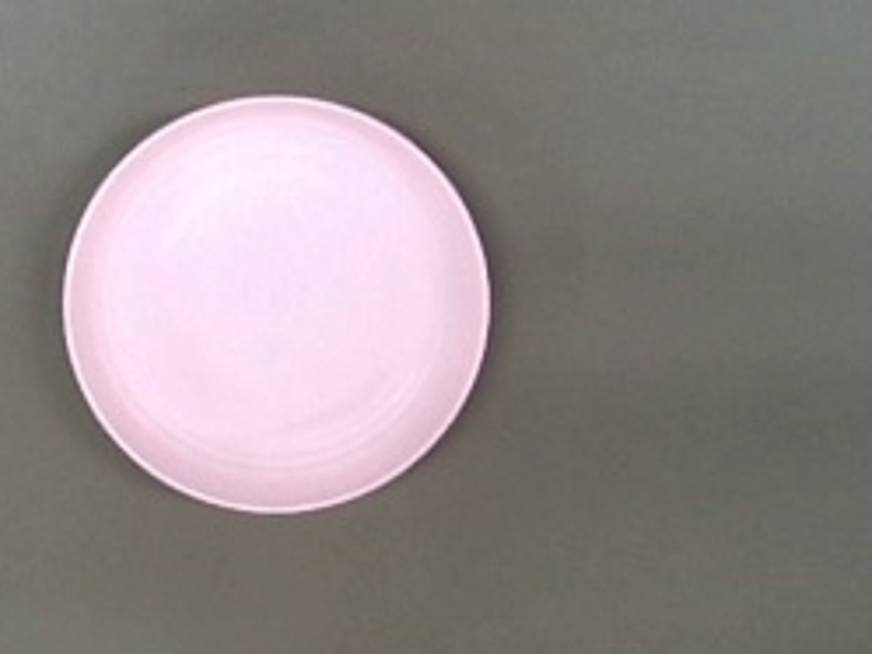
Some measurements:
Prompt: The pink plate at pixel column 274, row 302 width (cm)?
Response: approximately 20.1 cm

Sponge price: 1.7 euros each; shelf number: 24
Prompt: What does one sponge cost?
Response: 1.7 euros

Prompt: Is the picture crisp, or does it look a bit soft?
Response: The picture looks a bit soft, without much fine detail.

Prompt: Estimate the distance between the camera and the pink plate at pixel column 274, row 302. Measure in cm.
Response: approximately 65.7 cm

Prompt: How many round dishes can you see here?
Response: There is one round dish.

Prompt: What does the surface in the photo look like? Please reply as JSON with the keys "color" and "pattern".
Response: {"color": "grey", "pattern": "plain"}

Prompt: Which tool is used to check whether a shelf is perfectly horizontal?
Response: A spirit level

